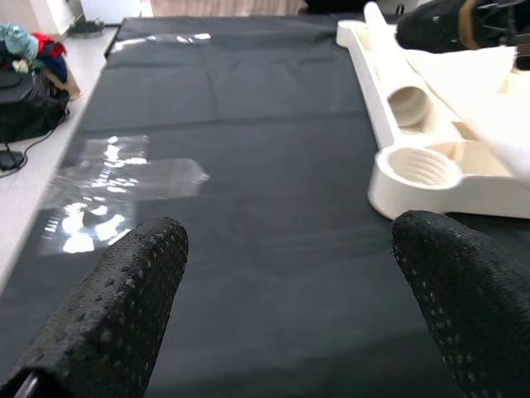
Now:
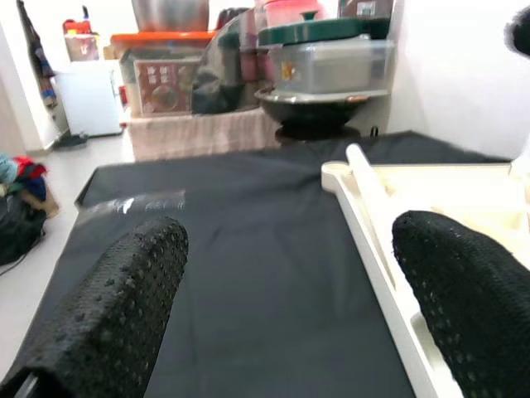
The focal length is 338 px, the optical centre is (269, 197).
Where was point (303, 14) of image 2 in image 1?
out of view
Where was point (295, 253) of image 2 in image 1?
[304, 78]
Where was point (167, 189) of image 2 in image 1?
[191, 35]
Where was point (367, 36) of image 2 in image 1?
out of view
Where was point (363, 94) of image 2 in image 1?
out of view
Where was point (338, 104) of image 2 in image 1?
out of view
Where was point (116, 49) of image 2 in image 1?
out of view
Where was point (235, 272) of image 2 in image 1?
[251, 84]
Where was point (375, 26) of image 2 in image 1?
out of view
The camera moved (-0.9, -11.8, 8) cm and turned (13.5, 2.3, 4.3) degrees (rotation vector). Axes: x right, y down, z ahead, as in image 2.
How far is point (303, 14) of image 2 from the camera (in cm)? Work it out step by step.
In image 1: out of view, so can't triangulate
Depth ≈ 95.4 cm
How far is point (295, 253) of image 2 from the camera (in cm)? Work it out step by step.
In image 1: (304, 78)
Lens distortion: small
With the camera's turn undone = (304, 78) rotated by (-13.5, -2.3, -4.3) degrees = (283, 161)
Parallax in y = 161 - 253 = -92 px
Pixels from centre = 161 - 197 = -36 px
Depth = (focal length * move down - pixels from centre * move ahead) / parallax = (338 * (-11.8) - (-36) * 8) / (-92) = (-3988.4 - (-288)) / (-92) = -3700.4 / (-92) = 40.2 cm
